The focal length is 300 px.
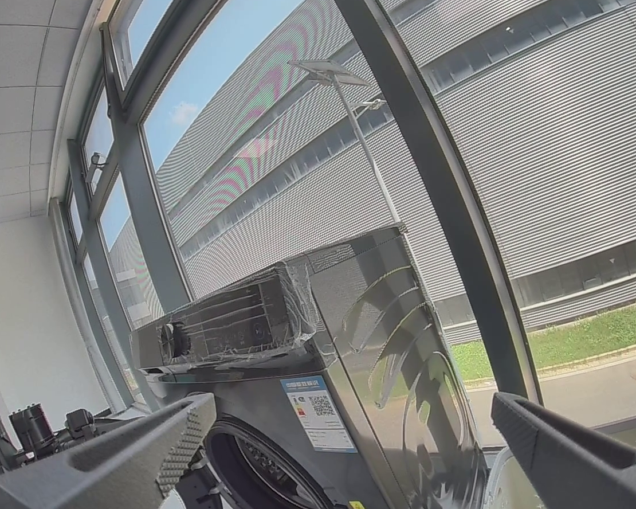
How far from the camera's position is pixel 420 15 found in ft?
2.05

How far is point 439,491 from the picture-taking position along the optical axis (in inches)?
15.61

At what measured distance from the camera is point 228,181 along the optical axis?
1.21 meters

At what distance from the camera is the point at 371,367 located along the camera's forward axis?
0.38 meters

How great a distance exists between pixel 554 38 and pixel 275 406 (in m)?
0.92

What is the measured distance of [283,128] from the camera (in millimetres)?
973

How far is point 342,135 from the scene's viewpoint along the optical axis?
835 mm

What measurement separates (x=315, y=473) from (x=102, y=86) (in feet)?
9.62

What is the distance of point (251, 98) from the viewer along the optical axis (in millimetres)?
1043

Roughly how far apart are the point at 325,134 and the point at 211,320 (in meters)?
0.67

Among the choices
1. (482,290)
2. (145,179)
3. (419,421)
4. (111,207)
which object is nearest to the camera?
(419,421)

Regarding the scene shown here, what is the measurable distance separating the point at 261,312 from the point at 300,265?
0.07m

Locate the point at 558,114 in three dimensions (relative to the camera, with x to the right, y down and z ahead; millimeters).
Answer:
(528, -315, 494)

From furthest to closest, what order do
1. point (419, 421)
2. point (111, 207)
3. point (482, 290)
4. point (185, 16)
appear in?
point (111, 207)
point (185, 16)
point (482, 290)
point (419, 421)

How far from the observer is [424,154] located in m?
0.59

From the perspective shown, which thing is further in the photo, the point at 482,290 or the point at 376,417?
the point at 482,290

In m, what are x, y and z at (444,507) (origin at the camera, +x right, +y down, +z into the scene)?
(0.205, 0.441, 0.390)

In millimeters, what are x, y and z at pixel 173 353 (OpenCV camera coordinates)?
(-248, 168, 477)

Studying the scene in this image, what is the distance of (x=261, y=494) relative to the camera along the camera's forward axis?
1.943 ft

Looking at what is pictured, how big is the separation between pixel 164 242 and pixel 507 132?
1.67m

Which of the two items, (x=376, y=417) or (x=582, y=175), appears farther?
(x=582, y=175)

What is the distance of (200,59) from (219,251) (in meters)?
0.91
